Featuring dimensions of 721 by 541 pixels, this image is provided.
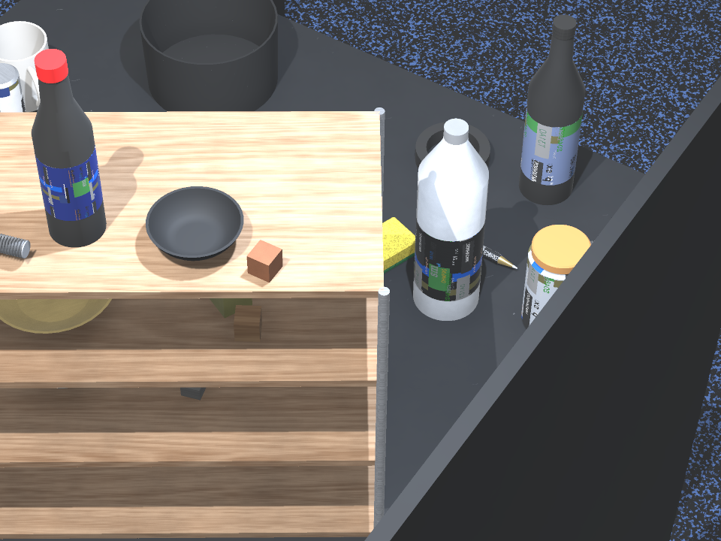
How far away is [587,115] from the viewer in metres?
4.008

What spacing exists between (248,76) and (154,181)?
27.19 inches

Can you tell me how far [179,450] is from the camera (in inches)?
80.40

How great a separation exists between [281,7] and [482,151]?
62.32 inches

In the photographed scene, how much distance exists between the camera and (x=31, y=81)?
2.598 metres

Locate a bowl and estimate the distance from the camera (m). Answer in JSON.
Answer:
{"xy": [194, 222], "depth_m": 1.873}

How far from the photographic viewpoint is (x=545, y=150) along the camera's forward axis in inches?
96.05

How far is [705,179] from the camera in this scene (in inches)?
86.31

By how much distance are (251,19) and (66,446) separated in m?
0.893

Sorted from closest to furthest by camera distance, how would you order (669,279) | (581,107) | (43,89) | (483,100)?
(43,89)
(669,279)
(581,107)
(483,100)

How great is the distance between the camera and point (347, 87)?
267.6 cm

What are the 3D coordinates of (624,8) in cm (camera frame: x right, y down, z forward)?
(62.4, -61.8, 425.2)

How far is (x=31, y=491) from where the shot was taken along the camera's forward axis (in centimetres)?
218.0

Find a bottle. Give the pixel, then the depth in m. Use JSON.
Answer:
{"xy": [553, 121], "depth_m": 2.397}

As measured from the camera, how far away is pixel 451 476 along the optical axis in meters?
1.776

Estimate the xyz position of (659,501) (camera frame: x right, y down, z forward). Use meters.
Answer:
(0.478, 0.369, 2.875)

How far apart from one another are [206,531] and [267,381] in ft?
0.992

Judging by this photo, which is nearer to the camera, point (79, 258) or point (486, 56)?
point (79, 258)

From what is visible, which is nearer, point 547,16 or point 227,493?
point 227,493
